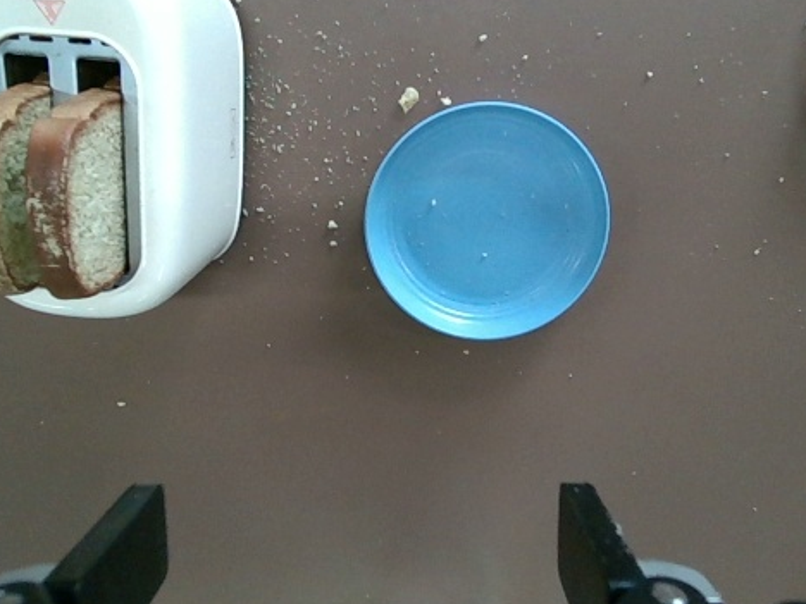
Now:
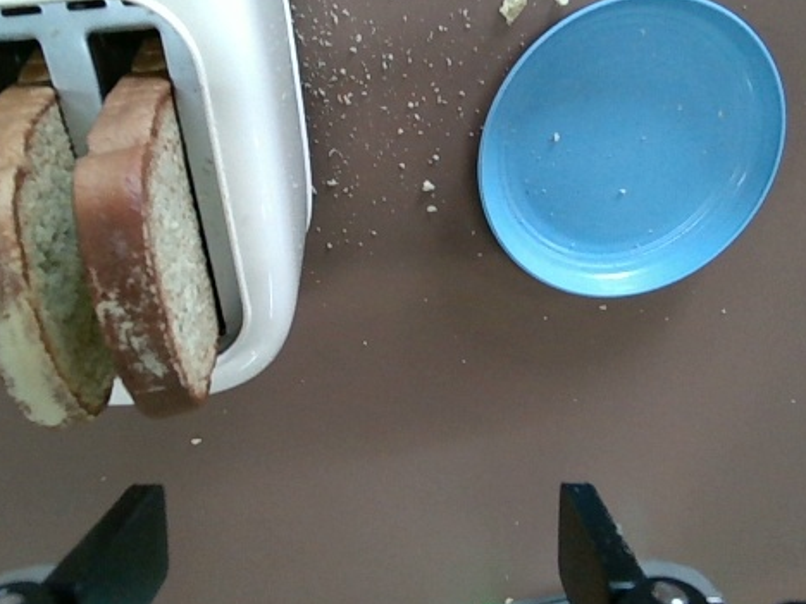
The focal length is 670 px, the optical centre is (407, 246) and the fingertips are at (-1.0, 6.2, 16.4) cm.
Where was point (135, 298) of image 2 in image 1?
[49, 199]
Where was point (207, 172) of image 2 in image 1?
[133, 157]
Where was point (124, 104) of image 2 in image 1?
[84, 99]
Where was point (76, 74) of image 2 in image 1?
[66, 81]
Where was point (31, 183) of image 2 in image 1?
[14, 131]
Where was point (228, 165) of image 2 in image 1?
[146, 154]
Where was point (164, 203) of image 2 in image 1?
[90, 159]
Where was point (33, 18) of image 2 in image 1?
[47, 44]
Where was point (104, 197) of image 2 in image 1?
[46, 138]
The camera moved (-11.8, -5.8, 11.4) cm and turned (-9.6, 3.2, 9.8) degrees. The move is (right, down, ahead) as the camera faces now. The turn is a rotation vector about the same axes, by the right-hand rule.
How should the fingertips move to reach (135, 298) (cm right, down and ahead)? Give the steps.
Same point in image 1: (49, 199)
Lens distortion: small
With the camera's turn undone = (49, 199) rotated by (9.6, -3.2, -9.8) degrees = (-21, 150)
Shift in x = -21 - 135 = -156 px
Pixels from centre = -21 - 407 = -428 px
Depth = (focal length · move right - pixels from centre · move ahead) / shift = (670 · (-11.8) - (-428) · 11.4) / (-156) = (-7906 - (-4879.2)) / (-156) = -3026.8 / (-156) = 19.4 cm
Right of the camera = (x - centre x) · depth / focal length = (135 - 407) · 19.4 / 670 = -7.9 cm
Down from the camera = (y - centre y) · depth / focal length = (298 - 246) · 19.4 / 670 = 1.5 cm
From the fingertips = (right, down, depth) - fingertips = (-7.9, 1.5, 19.4) - (-1.0, 6.2, 16.4) = (-6.9, -4.7, 3.0) cm
Between the fingers? no
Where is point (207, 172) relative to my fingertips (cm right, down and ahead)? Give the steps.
Same point in image 1: (133, 157)
Lens distortion: small
With the camera's turn undone = (133, 157) rotated by (9.6, -3.2, -9.8) degrees = (57, 91)
Shift in x = 57 - 207 = -150 px
Pixels from centre = 57 - 407 = -350 px
Depth = (focal length · move right - pixels from centre · move ahead) / shift = (670 · (-11.8) - (-350) · 11.4) / (-150) = (-7906 - (-3990)) / (-150) = -3916 / (-150) = 26.1 cm
Right of the camera = (x - centre x) · depth / focal length = (207 - 407) · 26.1 / 670 = -7.8 cm
Down from the camera = (y - centre y) · depth / focal length = (172 - 246) · 26.1 / 670 = -2.9 cm
From the fingertips = (right, down, depth) - fingertips = (-7.8, -2.9, 26.1) - (-1.0, 6.2, 16.4) = (-6.8, -9.1, 9.7) cm
Between the fingers? no
